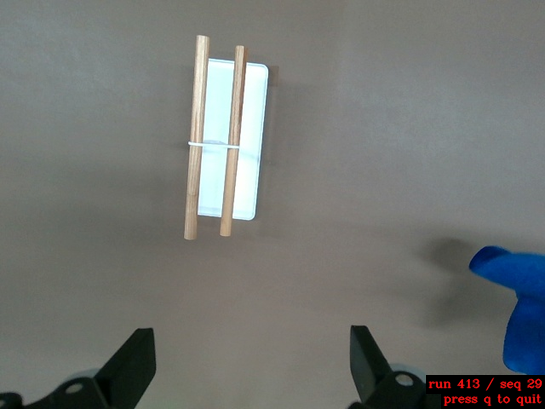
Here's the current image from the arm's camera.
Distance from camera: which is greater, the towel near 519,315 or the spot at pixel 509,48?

the spot at pixel 509,48

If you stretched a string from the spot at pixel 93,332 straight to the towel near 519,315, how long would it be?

654 mm

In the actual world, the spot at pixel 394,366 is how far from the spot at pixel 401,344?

41 mm

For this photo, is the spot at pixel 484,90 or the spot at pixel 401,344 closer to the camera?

the spot at pixel 484,90

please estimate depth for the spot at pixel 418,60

492 mm

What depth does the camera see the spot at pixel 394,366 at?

584 mm

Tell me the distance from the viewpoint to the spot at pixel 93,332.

584 mm

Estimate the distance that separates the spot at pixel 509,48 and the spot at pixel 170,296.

663 mm

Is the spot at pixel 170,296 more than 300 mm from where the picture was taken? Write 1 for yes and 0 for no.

1

